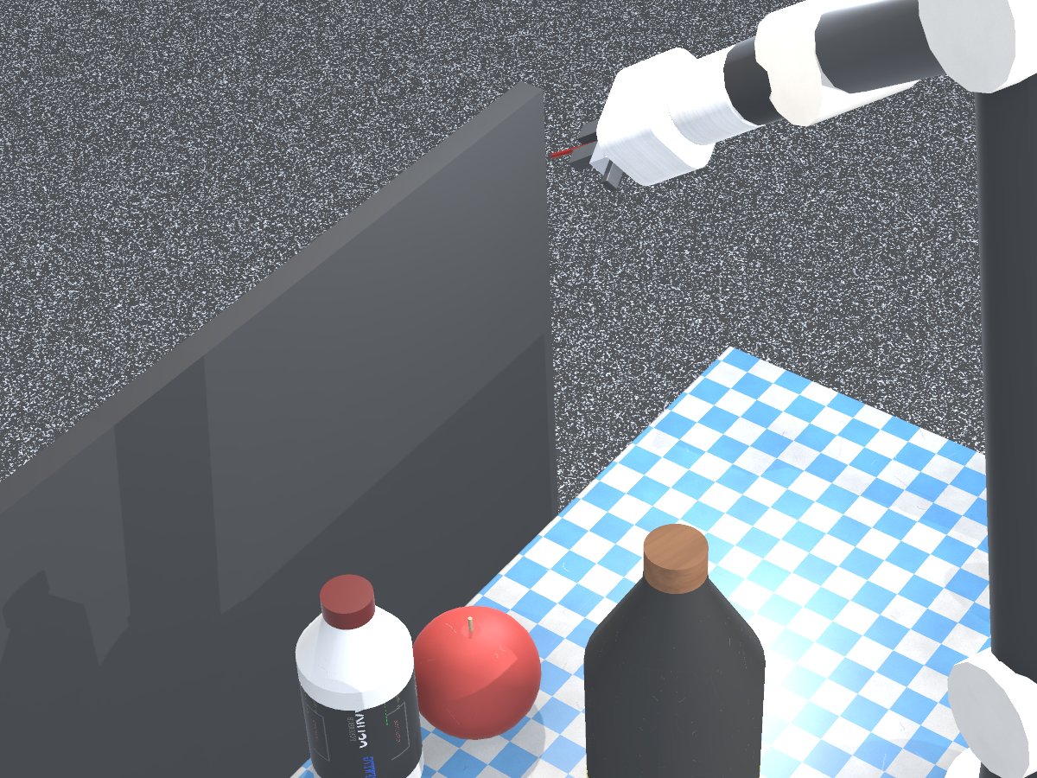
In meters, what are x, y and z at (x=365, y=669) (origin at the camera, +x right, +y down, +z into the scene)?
(-0.085, 0.156, 1.236)

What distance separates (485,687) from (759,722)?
0.841 feet

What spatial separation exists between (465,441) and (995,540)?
0.637 meters

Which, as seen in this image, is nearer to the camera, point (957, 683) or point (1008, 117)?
point (1008, 117)

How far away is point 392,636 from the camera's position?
1.249 meters

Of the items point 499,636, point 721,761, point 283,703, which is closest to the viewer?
point 721,761

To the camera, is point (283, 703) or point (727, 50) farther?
point (283, 703)

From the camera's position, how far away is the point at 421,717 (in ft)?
4.450

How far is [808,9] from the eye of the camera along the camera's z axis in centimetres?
127.3

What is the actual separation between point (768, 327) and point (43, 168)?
1.149 metres

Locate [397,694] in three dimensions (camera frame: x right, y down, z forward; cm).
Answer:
(-6.8, 17.3, 125.5)

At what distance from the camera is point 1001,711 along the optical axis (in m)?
1.165

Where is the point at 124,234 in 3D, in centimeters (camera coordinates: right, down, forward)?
(-57.6, -22.6, 324.3)

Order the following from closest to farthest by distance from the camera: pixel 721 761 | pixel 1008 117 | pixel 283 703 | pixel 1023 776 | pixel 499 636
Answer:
pixel 1008 117 < pixel 721 761 < pixel 1023 776 < pixel 499 636 < pixel 283 703

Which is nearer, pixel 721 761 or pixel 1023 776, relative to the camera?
pixel 721 761

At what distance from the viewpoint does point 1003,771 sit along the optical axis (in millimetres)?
1186

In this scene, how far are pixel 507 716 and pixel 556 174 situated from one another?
207.6 cm

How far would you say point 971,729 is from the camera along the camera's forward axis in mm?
1200

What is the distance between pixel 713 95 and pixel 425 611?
1.880 feet

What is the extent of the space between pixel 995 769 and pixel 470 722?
0.305m

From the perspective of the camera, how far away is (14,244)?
3.235 m

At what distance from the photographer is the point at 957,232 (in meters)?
3.170

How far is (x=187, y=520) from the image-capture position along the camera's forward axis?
1441mm
